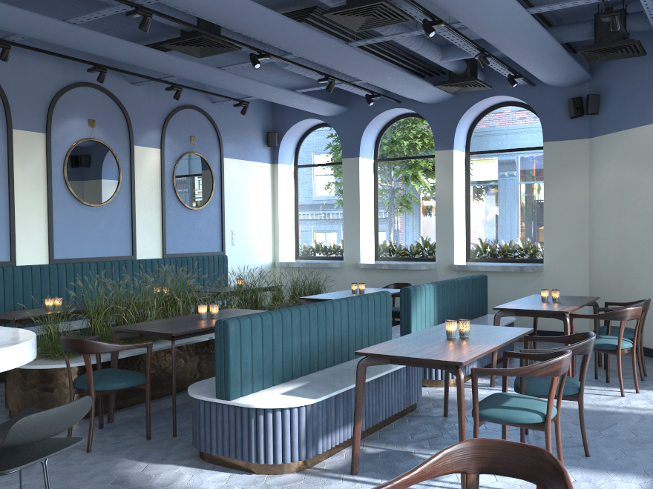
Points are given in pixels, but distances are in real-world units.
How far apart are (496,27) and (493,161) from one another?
12.8ft

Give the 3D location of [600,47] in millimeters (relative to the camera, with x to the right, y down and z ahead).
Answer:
(2869, -2061, 6872)

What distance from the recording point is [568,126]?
8.77m

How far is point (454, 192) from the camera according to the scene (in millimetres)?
9686

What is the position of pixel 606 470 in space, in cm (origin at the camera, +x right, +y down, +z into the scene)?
(172, 139, 400)

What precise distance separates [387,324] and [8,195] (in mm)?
4531

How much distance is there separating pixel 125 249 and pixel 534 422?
644 cm

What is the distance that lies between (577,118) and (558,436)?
5.98 m

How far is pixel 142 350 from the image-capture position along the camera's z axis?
572 centimetres

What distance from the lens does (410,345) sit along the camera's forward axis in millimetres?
4178

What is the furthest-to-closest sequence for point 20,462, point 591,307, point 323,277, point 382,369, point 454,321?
point 323,277, point 591,307, point 382,369, point 454,321, point 20,462

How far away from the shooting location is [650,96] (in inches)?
295

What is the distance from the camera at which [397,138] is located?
10.7 meters

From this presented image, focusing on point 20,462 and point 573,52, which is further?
point 573,52

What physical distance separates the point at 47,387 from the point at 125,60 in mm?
3724

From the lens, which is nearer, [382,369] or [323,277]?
[382,369]

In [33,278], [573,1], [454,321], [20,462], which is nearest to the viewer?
[20,462]

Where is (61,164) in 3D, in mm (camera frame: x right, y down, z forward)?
(-3171, -962, 7921)

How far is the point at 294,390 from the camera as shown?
429 centimetres

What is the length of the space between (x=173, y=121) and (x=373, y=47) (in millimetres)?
3111

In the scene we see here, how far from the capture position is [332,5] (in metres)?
6.09

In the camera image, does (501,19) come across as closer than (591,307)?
Yes

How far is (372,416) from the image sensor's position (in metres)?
4.74
